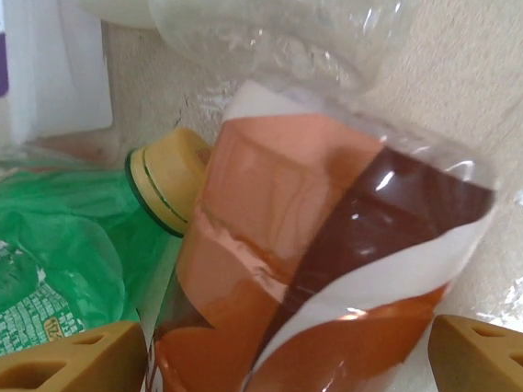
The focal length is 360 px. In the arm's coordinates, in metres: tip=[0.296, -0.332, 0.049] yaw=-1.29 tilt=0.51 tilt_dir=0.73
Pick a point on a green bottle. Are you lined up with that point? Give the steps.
Green bottle: pixel (55, 251)
Where the gripper would land: (284, 333)
Error right in the picture: about -0.068 m
Error up in the picture: about 0.020 m
Picture right, in the arm's axes = (cos(yaw), sin(yaw)) = (cos(-1.29), sin(-1.29)) = (0.277, -0.961)
Picture up, in the arm's axes = (-sin(yaw), cos(yaw)) = (0.961, 0.277)
Move = error right * picture right + error up * picture up = -0.068 * (0.277, -0.961) + 0.020 * (0.961, 0.277) = (0.000, 0.071) m
Goal = tip + move = (0.296, -0.332) + (0.000, 0.071) = (0.296, -0.261) m
Distance to move = sqrt(0.000^2 + 0.071^2) = 0.071 m
Lined up (within 0.02 m)? 0.071 >= 0.02, so no
